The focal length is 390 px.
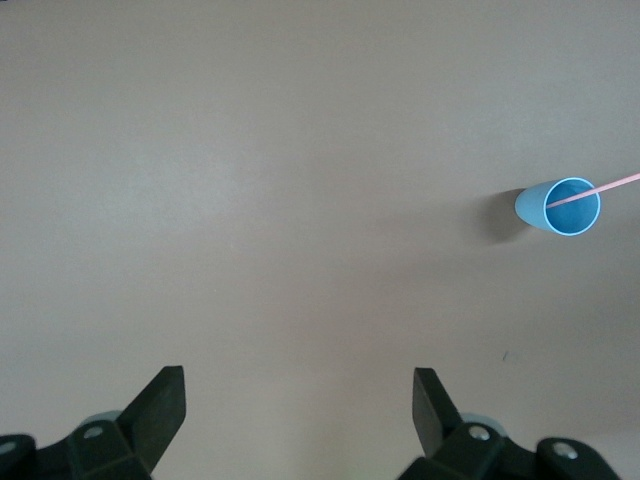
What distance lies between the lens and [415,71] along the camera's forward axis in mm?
595

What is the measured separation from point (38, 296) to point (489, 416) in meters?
0.783

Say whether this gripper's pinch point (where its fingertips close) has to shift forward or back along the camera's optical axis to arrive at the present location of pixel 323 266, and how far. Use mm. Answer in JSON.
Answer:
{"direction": "forward", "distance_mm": 465}

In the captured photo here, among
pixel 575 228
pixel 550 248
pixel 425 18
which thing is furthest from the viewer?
pixel 550 248

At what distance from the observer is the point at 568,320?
0.643 metres

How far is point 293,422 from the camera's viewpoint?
66.0cm

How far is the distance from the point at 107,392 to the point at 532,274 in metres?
0.738

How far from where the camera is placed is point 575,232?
53.4 cm

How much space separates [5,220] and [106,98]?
257 mm

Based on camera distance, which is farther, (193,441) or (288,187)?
(193,441)

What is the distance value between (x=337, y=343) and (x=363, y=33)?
49.2 cm

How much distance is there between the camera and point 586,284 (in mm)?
636

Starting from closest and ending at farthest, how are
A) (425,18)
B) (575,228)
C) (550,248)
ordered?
(575,228) → (425,18) → (550,248)

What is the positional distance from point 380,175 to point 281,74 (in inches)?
8.59

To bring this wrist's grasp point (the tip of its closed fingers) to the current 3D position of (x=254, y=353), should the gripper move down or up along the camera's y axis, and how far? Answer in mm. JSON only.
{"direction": "down", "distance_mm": 120}

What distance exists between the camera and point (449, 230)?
0.625 metres

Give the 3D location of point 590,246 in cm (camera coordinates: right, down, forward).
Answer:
(43.8, 0.4, 62.9)

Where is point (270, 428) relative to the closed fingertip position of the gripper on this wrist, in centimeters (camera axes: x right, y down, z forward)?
(-8.0, 25.3, 49.7)

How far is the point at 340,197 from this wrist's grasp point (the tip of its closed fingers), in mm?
474

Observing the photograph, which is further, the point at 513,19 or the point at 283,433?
the point at 283,433

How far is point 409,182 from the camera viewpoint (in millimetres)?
615

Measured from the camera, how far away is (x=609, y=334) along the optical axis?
0.646 m

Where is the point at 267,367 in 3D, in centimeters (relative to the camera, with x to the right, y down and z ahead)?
(-9.3, 20.6, 64.8)

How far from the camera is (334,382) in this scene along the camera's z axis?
2.141 ft

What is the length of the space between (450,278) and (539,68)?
355 millimetres

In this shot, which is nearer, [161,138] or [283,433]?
[161,138]

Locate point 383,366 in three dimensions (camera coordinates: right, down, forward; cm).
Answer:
(10.1, 20.5, 65.0)
